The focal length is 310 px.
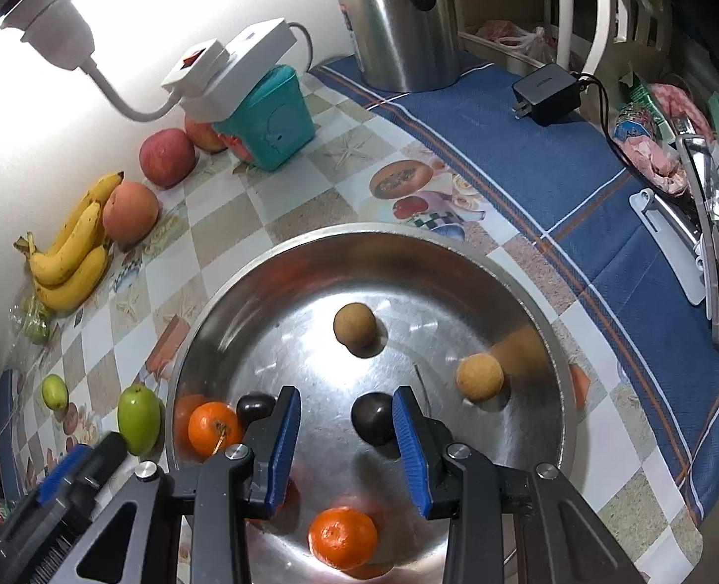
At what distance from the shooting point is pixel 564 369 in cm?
12.3

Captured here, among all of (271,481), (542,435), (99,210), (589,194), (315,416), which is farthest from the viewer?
(99,210)

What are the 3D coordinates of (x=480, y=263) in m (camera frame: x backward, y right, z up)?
(-0.156, 0.066, 0.016)

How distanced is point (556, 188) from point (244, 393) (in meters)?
0.287

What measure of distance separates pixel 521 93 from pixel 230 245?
0.316 m

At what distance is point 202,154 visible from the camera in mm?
335

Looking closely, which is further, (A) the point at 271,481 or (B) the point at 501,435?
(B) the point at 501,435

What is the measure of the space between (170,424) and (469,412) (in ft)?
0.607

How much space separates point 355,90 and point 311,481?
15.59 inches

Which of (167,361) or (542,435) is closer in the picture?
(542,435)

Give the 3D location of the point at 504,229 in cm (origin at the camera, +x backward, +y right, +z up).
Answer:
(-19.7, 10.4, 4.6)

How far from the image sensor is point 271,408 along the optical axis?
161 millimetres

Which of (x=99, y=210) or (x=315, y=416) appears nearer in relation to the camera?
(x=315, y=416)

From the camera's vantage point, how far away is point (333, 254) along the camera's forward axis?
18.9cm

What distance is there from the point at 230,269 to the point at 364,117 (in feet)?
0.670

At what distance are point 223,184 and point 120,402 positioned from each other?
0.232 metres

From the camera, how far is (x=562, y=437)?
0.361 ft

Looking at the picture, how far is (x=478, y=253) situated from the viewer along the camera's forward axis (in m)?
0.158

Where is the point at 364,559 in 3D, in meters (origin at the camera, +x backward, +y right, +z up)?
(-0.110, 0.005, -0.135)

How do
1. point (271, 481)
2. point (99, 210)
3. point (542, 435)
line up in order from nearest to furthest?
point (271, 481), point (542, 435), point (99, 210)

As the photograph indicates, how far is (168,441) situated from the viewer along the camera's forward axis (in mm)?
149

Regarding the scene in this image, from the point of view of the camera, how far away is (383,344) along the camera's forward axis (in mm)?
183

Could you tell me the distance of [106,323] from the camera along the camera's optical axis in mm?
247
